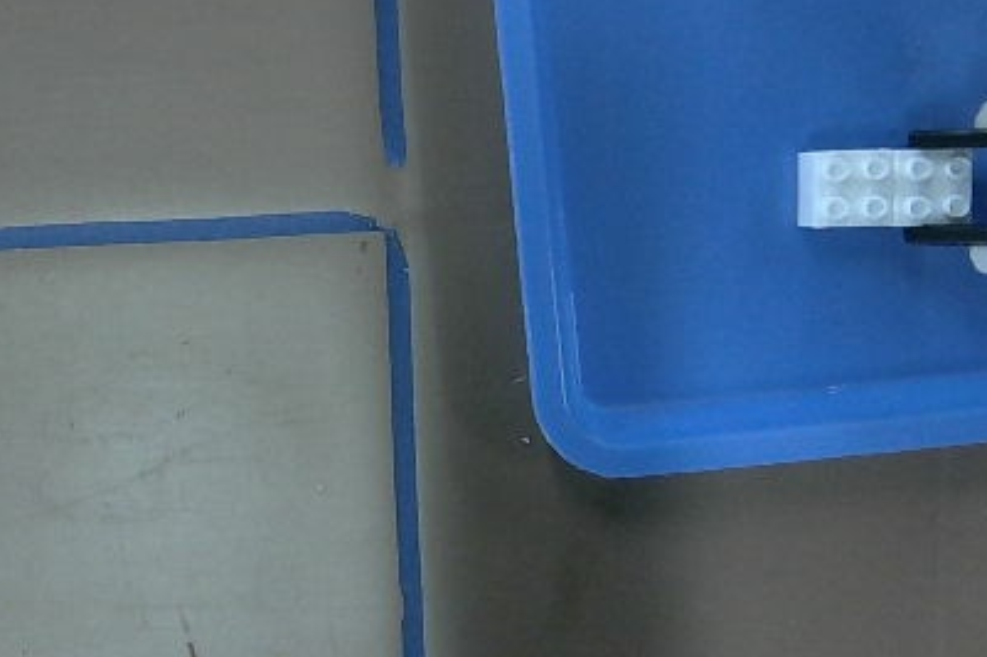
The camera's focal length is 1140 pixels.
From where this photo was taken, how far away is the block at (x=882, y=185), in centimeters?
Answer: around 47.8 cm
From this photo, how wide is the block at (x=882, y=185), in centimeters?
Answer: around 3.3 cm
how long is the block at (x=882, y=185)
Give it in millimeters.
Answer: around 70 mm
